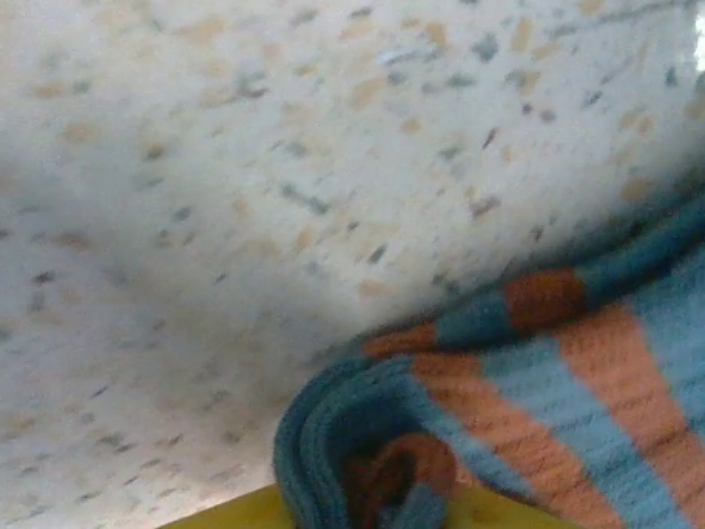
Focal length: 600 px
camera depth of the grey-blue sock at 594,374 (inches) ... 3.2
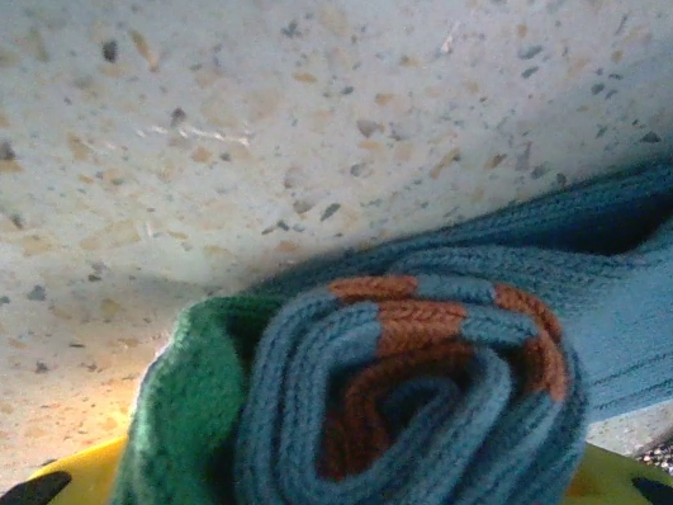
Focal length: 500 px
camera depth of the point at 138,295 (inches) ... 2.6
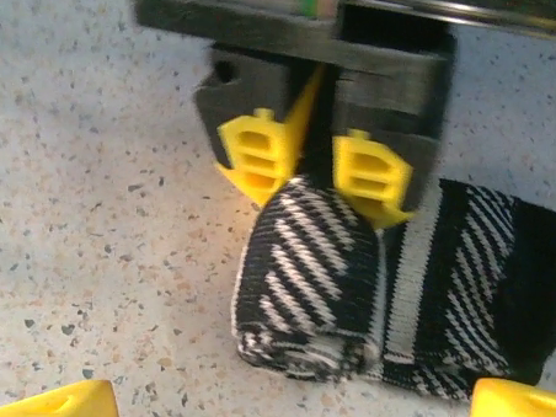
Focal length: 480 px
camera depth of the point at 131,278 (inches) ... 6.8
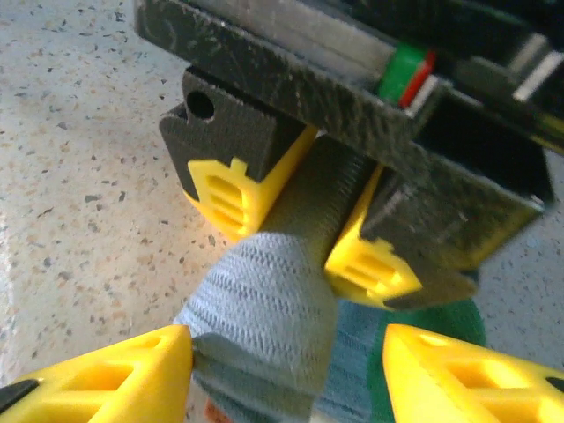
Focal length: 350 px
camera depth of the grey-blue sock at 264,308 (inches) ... 3.5
